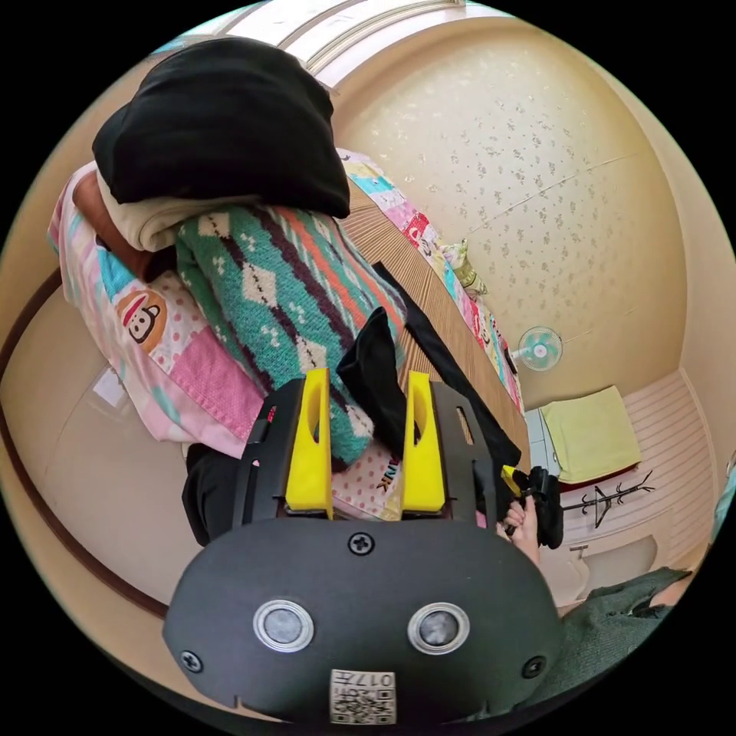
Need the farther of the spot at pixel column 301, row 542 and the spot at pixel column 524, row 459 from the camera.
Answer:
The spot at pixel column 524, row 459.
distance camera the spot at pixel column 558, row 317
Answer:
About 137.4 centimetres.
Is the spot at pixel column 242, row 338 more than 8 centimetres from where the picture was taken? Return a boolean.
Answer:
True
Next: the spot at pixel column 277, row 237 or the spot at pixel column 564, row 386, which is closer to the camera?
Answer:
The spot at pixel column 277, row 237.
More than 7 centimetres between the camera and the spot at pixel column 232, row 324? Return a boolean.
Answer:
True
What's the spatial distance between the spot at pixel column 242, row 338 and the spot at pixel column 524, row 459?
Answer:
About 143.1 centimetres.
Now find how far the spot at pixel column 301, row 542 is from the spot at pixel column 558, row 317.
Answer:
About 215.6 centimetres.
I want to know how far the spot at pixel column 277, row 237 is from the spot at pixel column 232, row 324.
Answer:
About 10.1 centimetres.
